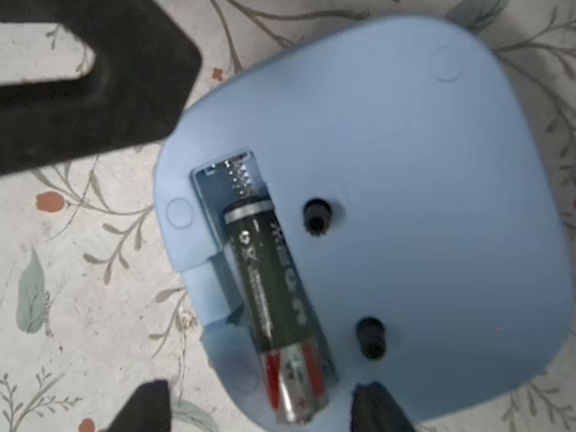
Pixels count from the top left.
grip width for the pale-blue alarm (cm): 8.6
